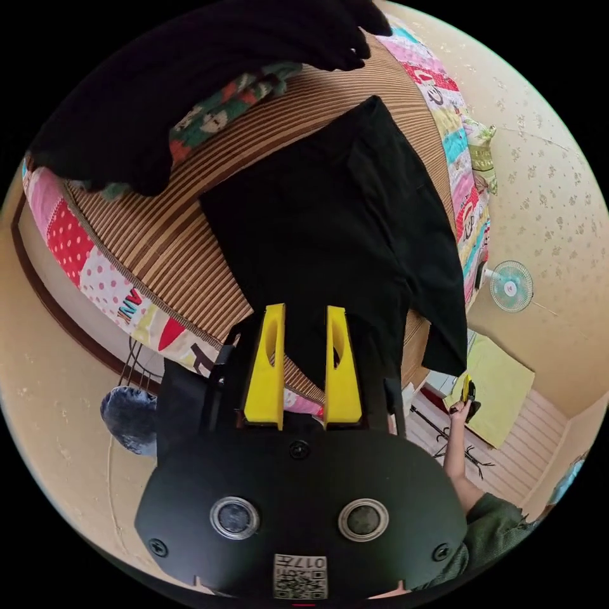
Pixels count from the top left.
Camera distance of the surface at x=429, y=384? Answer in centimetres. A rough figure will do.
Approx. 162 cm

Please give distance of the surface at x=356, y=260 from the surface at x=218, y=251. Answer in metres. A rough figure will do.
Approx. 0.22 m

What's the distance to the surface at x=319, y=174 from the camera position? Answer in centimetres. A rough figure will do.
Approx. 21 cm

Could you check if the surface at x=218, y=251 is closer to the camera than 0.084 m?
No

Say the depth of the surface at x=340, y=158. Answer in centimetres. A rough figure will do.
Approx. 21 cm

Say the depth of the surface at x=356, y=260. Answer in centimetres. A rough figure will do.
Approx. 30 cm

